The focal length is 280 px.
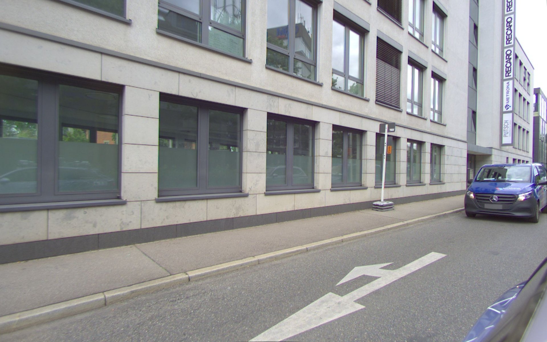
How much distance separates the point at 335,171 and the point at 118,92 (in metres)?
6.60

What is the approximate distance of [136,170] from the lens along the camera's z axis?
17.0 ft

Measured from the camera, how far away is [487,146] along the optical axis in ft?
68.6

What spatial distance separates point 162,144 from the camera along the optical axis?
18.5ft

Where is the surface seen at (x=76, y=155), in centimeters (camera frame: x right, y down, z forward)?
(-326, -20, 477)

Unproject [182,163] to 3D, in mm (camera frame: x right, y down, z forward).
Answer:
(-1859, -90, 5996)

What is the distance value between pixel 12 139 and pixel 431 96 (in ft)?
51.4

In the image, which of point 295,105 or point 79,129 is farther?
point 295,105

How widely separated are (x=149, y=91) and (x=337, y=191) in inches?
244

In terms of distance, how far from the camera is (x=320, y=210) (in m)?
8.53

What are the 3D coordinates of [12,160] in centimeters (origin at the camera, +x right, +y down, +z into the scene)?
(-385, -10, 423)

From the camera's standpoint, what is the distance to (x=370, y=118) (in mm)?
10358

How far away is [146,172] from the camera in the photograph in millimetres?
5279

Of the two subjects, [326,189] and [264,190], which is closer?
[264,190]

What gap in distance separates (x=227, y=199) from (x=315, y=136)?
3633 mm

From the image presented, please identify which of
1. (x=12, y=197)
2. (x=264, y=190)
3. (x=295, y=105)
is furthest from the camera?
(x=295, y=105)

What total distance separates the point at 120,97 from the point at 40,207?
7.04 feet

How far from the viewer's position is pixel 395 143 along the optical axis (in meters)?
12.3

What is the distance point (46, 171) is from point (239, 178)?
3753mm

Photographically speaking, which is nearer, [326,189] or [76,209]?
[76,209]

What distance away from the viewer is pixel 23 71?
4.28 meters

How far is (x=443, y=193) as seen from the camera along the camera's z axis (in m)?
15.2

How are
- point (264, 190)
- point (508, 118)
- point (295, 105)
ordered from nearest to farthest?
point (264, 190), point (295, 105), point (508, 118)
